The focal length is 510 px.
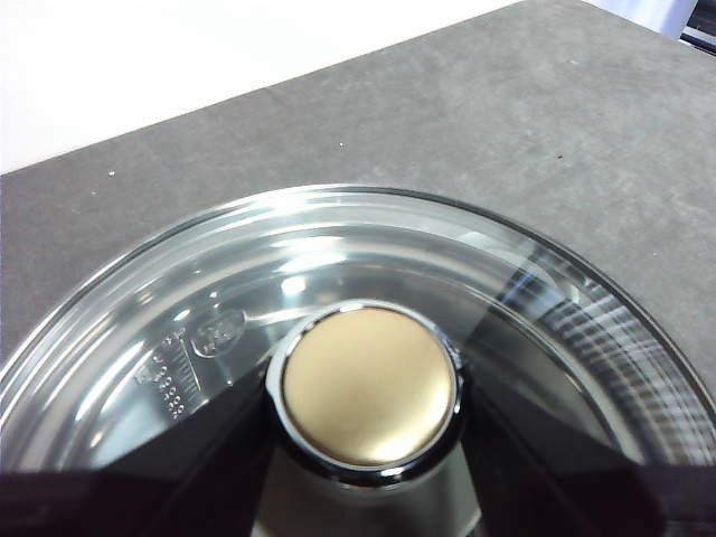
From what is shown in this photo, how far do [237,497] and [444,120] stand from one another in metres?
0.527

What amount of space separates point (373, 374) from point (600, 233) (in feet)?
1.345

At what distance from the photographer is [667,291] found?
0.413 m

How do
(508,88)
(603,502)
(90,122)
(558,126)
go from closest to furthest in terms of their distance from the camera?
(603,502) < (90,122) < (558,126) < (508,88)

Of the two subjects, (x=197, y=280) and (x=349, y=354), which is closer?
(x=349, y=354)

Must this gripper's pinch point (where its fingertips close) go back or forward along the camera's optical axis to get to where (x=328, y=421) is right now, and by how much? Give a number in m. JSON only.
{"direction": "back", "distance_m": 0.033}

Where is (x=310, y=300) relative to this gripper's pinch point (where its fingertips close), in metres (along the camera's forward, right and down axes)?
(0.063, -0.021, -0.015)

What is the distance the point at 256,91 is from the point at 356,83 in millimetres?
118

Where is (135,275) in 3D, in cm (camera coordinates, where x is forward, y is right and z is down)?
(18.6, -8.4, 0.2)

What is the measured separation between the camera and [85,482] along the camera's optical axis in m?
0.056

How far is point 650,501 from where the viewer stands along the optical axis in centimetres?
5.4

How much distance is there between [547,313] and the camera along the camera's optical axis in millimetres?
182

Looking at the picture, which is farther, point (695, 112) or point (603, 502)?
point (695, 112)

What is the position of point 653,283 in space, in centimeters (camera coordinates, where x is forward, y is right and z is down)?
(41.8, 23.5, 1.2)

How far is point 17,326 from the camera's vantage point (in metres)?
0.365

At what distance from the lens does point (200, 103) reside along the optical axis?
1.836 ft

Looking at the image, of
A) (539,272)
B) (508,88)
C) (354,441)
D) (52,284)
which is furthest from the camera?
(508,88)

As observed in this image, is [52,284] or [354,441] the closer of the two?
[354,441]

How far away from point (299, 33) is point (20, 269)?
38.2cm

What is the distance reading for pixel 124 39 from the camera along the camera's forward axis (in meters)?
0.465

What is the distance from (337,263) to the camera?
202mm

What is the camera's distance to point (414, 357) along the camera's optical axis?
0.107 meters

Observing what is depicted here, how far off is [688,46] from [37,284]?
0.843 meters

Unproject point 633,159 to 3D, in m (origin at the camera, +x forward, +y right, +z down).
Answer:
(0.532, 0.279, -0.115)

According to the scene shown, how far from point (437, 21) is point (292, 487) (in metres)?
0.735

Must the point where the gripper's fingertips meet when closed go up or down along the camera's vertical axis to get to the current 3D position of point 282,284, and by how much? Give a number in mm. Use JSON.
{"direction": "up", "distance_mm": 21}

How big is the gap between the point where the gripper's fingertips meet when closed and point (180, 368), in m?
0.079
